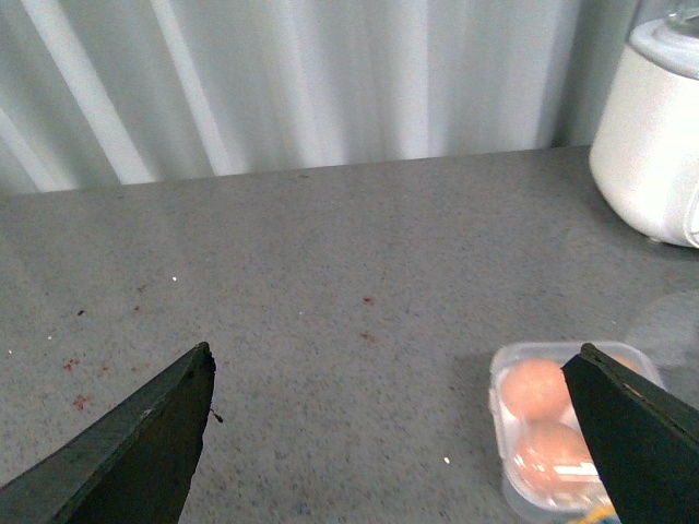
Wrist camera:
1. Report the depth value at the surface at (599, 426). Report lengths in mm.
~88 millimetres
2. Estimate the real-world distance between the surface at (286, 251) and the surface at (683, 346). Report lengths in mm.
~384 millimetres
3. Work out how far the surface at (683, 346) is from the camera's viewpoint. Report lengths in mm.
~347 millimetres
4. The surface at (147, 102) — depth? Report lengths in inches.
~23.8 inches
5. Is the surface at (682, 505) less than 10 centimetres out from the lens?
Yes
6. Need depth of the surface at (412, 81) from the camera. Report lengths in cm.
~57.4 centimetres
